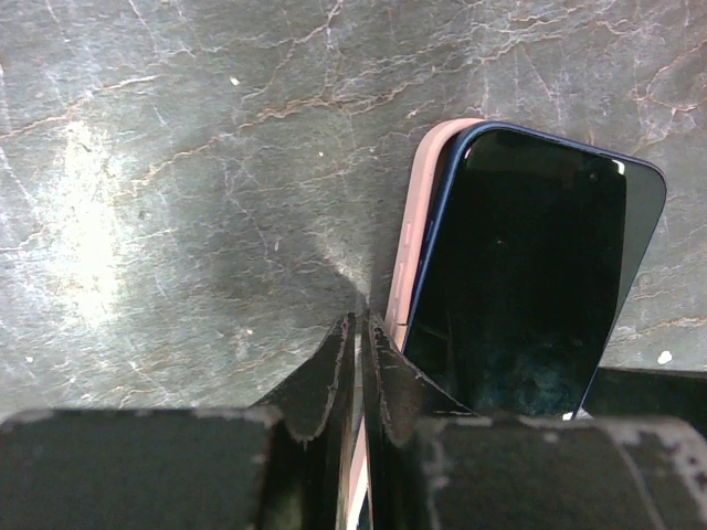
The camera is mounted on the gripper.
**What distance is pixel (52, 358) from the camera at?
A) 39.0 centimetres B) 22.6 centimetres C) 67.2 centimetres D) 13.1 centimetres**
D) 13.1 centimetres

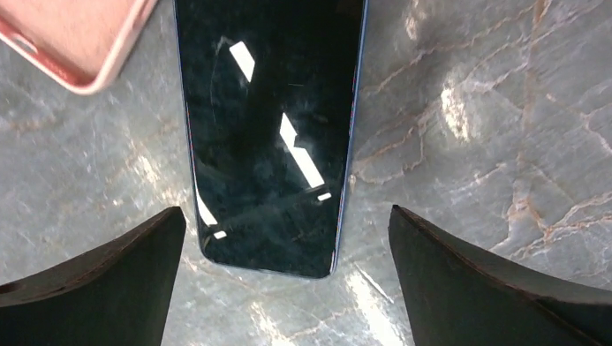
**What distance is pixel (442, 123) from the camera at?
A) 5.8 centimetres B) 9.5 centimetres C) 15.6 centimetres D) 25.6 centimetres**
C) 15.6 centimetres

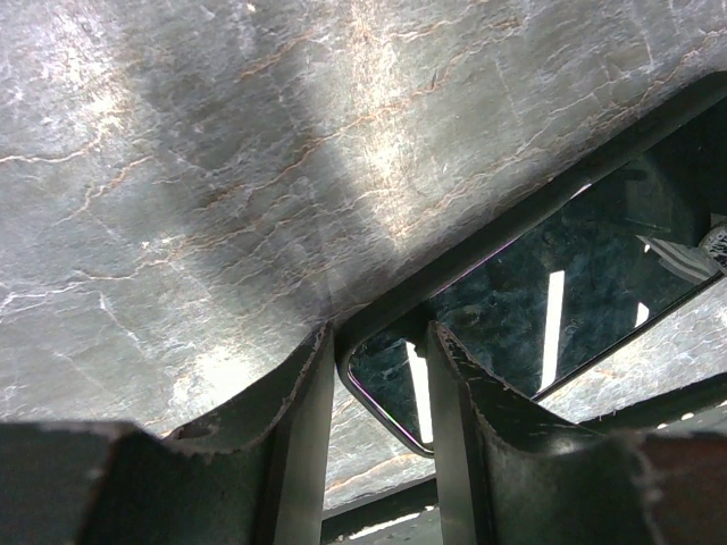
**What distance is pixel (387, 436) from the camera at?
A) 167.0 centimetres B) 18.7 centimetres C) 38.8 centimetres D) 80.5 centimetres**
B) 18.7 centimetres

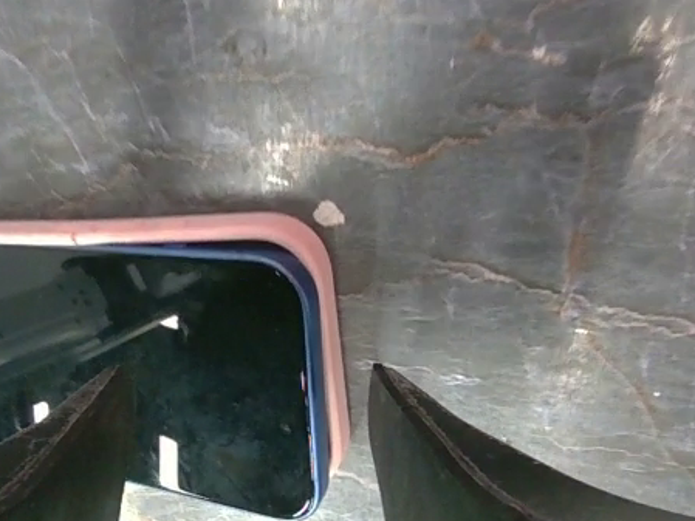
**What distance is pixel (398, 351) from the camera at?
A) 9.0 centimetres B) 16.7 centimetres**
B) 16.7 centimetres

